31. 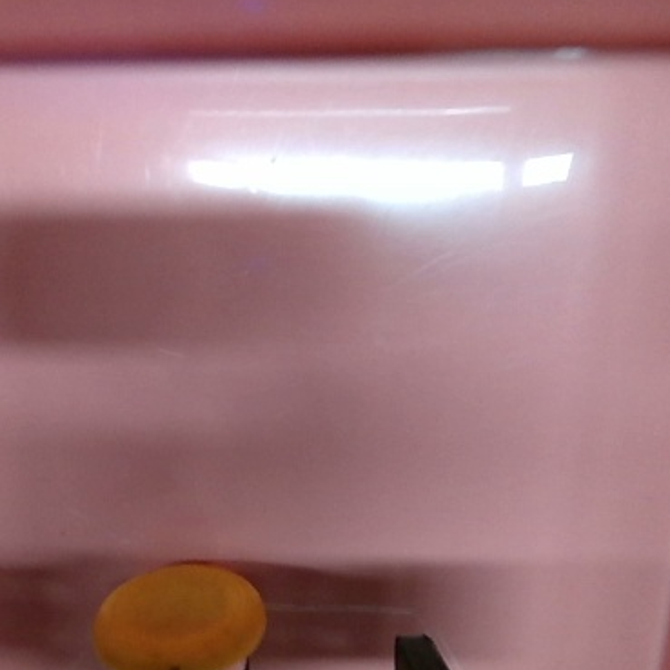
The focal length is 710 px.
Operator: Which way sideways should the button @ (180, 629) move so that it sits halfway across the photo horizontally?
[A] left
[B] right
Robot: [B]
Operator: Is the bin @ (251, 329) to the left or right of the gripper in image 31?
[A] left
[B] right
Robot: [B]
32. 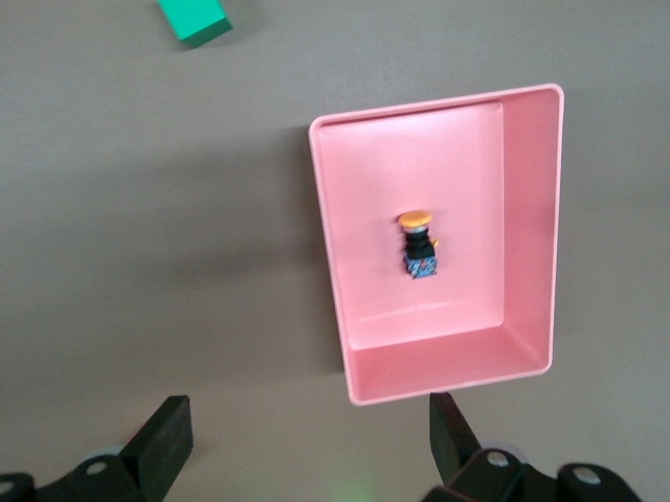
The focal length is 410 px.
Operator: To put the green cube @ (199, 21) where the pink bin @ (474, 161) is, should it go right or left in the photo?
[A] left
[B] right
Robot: [B]
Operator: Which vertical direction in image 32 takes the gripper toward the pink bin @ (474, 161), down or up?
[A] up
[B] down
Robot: [A]
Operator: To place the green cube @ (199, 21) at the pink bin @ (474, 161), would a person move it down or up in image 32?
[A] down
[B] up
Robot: [A]
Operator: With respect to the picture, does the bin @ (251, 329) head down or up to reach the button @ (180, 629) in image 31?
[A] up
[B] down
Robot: [B]
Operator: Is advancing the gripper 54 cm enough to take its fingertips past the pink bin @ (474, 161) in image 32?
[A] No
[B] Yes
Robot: [B]
